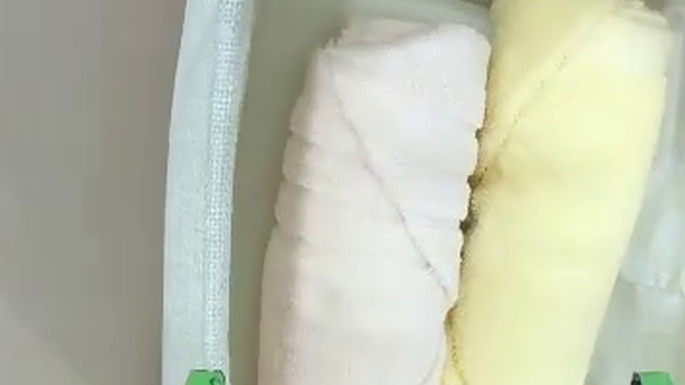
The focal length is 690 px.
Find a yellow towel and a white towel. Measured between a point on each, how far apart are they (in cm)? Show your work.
Yellow towel: at (580, 54), depth ~ 25.3 cm
White towel: at (378, 160), depth ~ 25.2 cm
Offset across the image ~ 8.5 cm
Depth offset = 25.3 - 25.2 = 0.1 cm
Distance = sqrt(offset across the image**2 + depth offset**2) = sqrt(8.5**2 + 0.1**2) = 8.5 cm
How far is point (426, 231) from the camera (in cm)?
26.6
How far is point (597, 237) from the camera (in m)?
0.278
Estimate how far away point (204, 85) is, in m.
0.178
